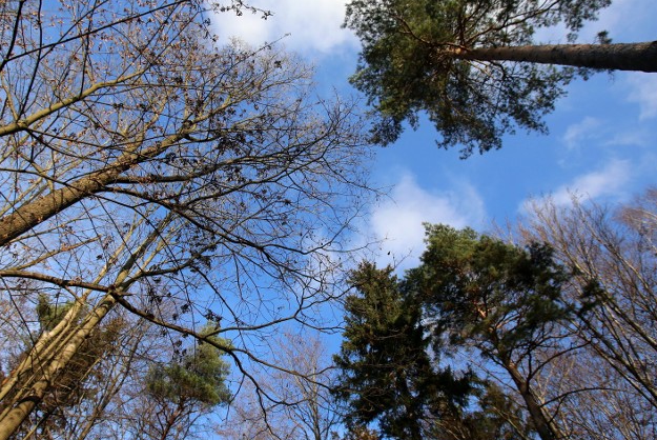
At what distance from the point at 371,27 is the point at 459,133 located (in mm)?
3283

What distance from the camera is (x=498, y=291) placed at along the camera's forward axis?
34.9ft

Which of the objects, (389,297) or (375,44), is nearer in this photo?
(389,297)

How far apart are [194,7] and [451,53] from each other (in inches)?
267

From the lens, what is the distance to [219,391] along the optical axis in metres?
14.5

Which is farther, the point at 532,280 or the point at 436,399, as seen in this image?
the point at 436,399

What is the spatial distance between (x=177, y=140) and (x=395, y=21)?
684 centimetres

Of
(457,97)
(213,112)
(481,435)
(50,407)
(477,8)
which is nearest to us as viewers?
(213,112)

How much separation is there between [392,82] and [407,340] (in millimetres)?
6921

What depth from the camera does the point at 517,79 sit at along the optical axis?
870cm

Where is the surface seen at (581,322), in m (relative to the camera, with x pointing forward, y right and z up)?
(8.58, 5.37, -2.18)

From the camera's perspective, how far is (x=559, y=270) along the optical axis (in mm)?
9276

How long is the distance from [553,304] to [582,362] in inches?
271

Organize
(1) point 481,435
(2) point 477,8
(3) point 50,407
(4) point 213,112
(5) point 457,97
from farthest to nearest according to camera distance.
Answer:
1. (1) point 481,435
2. (5) point 457,97
3. (2) point 477,8
4. (3) point 50,407
5. (4) point 213,112

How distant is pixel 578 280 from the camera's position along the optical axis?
1049 centimetres

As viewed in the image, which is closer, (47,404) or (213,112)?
(213,112)

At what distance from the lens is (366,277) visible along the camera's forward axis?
337 centimetres

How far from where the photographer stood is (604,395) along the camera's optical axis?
12.4m

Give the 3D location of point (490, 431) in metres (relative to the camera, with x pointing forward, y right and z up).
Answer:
(10.94, 4.42, -5.83)

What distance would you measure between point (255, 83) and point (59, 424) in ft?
27.0

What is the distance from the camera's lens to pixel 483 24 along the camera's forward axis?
8.22 metres

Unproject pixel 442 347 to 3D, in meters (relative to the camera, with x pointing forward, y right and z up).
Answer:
(11.67, 3.34, -3.82)

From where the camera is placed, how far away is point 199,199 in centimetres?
288
